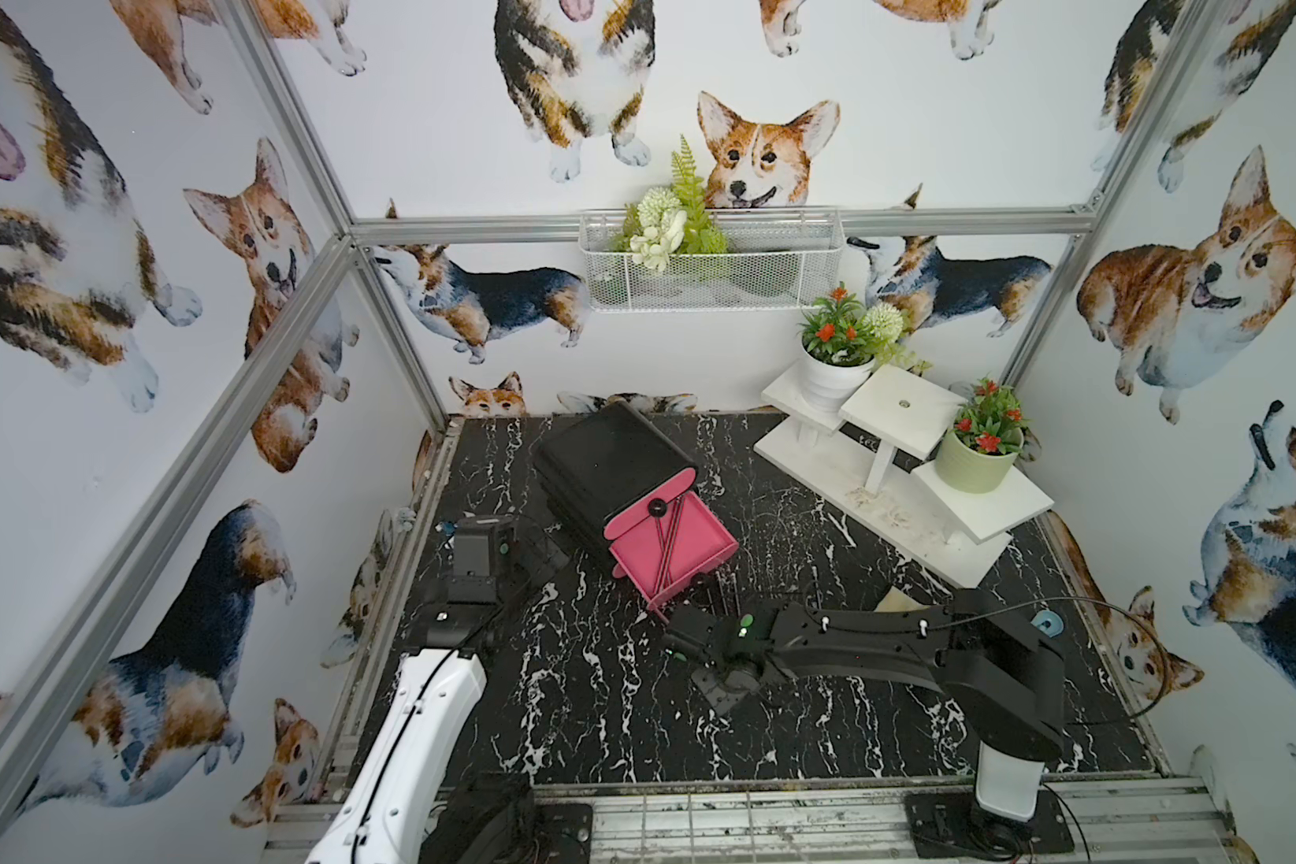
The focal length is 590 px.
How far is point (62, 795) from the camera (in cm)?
51.0
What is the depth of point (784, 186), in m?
0.922
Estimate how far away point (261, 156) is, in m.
0.773
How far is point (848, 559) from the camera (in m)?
1.021
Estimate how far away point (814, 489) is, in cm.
111.6
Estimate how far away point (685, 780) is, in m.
0.797
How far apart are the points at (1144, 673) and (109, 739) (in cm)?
128.4
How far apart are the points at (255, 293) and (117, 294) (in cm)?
19.7
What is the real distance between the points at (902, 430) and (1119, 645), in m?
0.506
